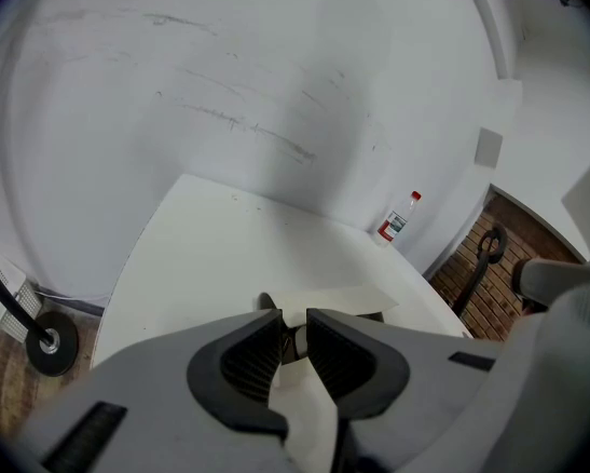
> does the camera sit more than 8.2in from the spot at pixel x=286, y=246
Yes
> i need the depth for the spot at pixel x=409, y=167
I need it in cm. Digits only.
51.7
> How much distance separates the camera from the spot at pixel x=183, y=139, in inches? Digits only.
10.2
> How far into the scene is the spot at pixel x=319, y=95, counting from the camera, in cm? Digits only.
29.0
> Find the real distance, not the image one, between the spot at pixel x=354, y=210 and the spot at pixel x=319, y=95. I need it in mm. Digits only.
372
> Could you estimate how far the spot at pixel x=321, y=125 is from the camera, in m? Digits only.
0.338
